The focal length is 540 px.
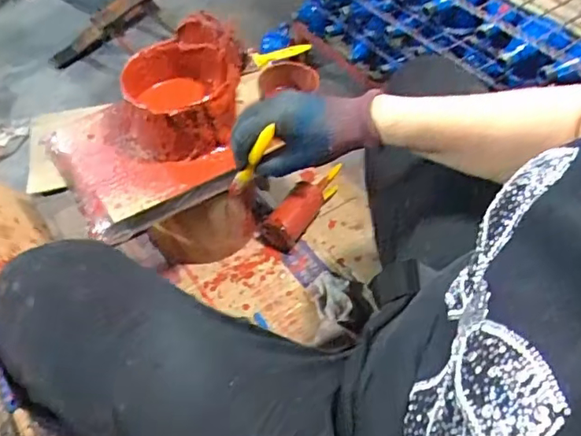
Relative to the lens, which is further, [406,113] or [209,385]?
[406,113]

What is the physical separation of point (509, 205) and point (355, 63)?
0.93m

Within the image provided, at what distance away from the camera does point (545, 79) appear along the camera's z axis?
0.75 metres

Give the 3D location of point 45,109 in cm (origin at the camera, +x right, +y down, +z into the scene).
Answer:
(-64.7, -28.8, 142.5)

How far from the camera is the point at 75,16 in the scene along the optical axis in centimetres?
121.7

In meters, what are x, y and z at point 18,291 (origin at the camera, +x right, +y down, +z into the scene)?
(-0.201, 0.054, 0.400)

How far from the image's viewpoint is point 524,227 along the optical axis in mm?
269

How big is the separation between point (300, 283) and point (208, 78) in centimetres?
38.8

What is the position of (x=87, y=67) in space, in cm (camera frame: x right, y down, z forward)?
(-53.5, -39.8, 142.6)

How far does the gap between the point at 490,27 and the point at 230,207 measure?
1.695 feet

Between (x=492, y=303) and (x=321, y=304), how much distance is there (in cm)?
67.4

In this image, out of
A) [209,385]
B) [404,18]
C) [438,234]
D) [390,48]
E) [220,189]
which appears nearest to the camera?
[209,385]

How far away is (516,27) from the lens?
0.79 m

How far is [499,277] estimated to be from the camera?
265mm

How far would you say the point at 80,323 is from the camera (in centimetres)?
39.5

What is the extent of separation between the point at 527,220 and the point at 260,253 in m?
0.76

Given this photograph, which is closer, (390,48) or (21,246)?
(21,246)

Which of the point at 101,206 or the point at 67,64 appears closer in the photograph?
the point at 101,206

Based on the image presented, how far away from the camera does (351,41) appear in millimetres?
1143

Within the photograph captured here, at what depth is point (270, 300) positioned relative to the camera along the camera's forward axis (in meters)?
0.95

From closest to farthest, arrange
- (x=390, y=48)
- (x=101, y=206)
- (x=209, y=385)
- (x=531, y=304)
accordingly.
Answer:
1. (x=531, y=304)
2. (x=209, y=385)
3. (x=101, y=206)
4. (x=390, y=48)

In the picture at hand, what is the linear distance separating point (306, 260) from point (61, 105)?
0.84m

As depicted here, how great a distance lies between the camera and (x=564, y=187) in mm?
266
